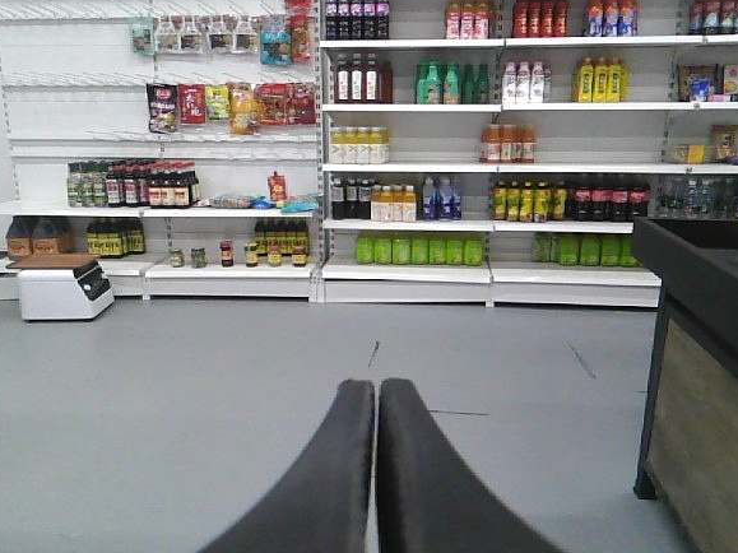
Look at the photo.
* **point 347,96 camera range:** 3.1 m
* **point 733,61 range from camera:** 3.1 m
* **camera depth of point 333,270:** 3.3 m
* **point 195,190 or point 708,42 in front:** point 708,42
